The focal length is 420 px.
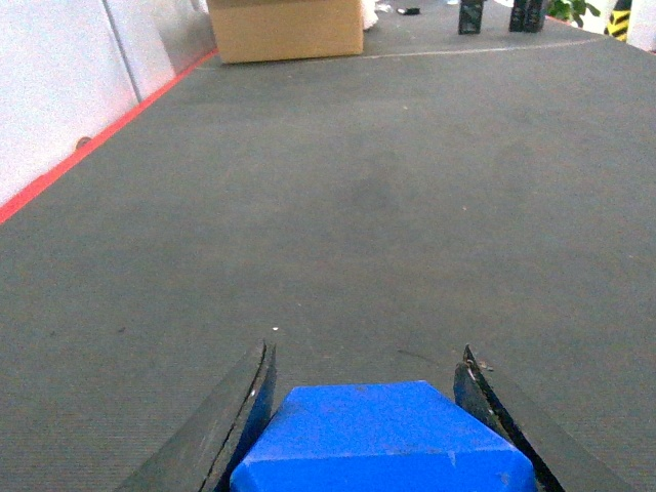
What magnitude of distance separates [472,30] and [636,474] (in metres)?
1.523

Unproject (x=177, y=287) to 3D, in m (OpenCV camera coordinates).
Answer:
(-0.170, 0.033, 0.444)

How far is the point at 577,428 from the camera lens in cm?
28.4

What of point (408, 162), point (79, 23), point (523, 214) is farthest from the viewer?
point (79, 23)

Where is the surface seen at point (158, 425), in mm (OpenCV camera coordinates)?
(-135, 129, 314)

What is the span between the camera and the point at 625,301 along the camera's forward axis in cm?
37.5

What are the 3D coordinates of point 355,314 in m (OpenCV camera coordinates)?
(0.018, 0.054, 0.390)

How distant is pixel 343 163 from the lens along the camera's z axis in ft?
2.176

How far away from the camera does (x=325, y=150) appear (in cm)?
71.2

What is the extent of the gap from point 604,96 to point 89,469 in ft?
3.335

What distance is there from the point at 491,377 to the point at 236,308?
1.157 feet

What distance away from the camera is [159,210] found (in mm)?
587

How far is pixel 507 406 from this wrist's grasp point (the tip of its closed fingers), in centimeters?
3.4

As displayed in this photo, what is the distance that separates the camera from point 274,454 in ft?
0.228

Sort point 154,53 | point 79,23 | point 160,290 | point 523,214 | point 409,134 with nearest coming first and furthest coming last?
1. point 160,290
2. point 523,214
3. point 409,134
4. point 79,23
5. point 154,53

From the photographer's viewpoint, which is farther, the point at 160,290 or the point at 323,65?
the point at 323,65

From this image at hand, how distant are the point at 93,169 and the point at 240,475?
80.2cm

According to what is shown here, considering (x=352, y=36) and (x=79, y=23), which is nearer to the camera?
(x=79, y=23)

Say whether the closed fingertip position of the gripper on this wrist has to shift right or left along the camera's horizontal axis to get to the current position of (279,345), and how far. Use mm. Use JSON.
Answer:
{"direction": "left", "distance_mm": 59}

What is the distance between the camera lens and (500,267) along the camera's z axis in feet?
1.407

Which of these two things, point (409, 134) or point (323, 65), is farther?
point (323, 65)

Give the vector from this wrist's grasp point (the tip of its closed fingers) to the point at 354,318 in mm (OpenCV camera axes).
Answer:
(8, 35, 286)

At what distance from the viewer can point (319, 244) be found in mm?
487

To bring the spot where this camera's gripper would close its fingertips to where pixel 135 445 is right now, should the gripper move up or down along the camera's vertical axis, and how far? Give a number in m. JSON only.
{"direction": "down", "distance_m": 0.116}

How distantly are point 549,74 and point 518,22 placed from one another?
554 mm

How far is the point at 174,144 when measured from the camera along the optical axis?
79.9cm

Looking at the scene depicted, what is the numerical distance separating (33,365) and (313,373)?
256 millimetres
